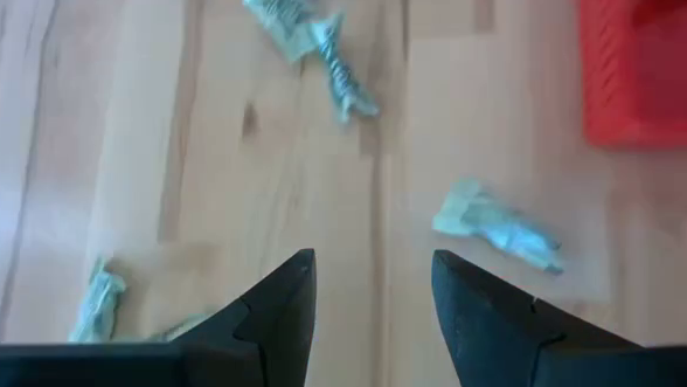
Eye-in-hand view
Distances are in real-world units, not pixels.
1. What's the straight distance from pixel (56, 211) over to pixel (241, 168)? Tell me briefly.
About 0.114 metres apart.
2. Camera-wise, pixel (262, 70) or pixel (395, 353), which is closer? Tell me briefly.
Should be pixel (395, 353).
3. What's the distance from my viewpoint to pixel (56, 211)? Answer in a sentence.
That's 0.215 metres.
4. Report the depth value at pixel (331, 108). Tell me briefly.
Approximately 0.199 metres.
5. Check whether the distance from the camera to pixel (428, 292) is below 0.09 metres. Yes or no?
no
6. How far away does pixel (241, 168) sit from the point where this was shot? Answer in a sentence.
It's roughly 0.201 metres from the lens.
